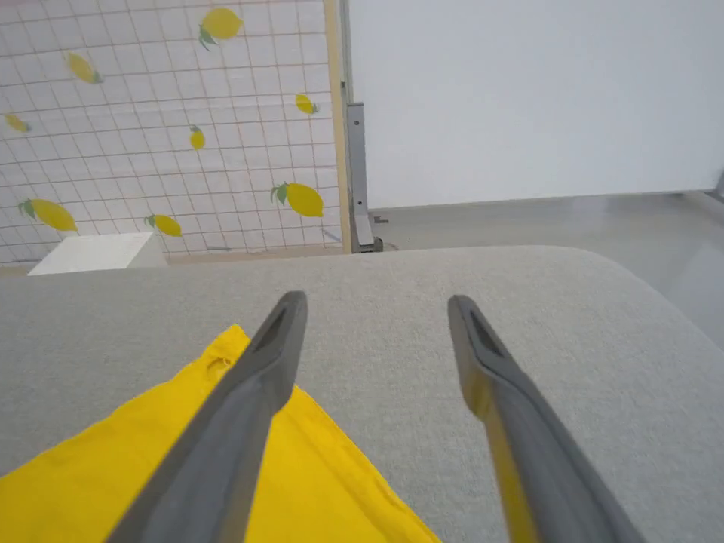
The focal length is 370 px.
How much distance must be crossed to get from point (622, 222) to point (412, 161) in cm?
70.7

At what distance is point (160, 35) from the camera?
67.1 centimetres

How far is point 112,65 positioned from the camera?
0.694m

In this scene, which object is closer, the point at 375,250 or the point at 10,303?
the point at 10,303

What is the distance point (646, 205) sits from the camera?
1.218 metres

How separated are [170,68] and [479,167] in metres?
0.801

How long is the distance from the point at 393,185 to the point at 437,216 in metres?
0.215

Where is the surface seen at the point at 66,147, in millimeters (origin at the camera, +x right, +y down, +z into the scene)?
(-633, -266, 776)

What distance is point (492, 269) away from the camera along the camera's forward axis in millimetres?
381

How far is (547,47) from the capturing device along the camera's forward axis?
88.7cm

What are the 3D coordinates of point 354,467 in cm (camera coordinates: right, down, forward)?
(-0.4, 11.2, 21.2)

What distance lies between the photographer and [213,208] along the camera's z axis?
88.6cm

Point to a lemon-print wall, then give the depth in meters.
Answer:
[108, 113], 0.744 meters

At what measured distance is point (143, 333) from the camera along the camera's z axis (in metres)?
0.309

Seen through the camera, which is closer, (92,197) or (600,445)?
(600,445)

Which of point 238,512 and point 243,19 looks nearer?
point 238,512

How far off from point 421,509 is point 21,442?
0.253 metres

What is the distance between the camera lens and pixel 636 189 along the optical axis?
3.745 feet
